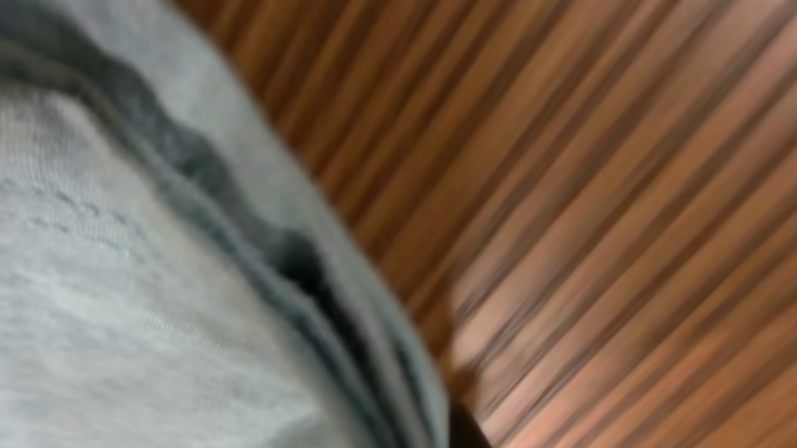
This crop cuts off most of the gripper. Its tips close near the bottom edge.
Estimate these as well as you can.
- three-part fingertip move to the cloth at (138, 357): 1.8 in to the left / 0.3 in up / 0.2 in forward
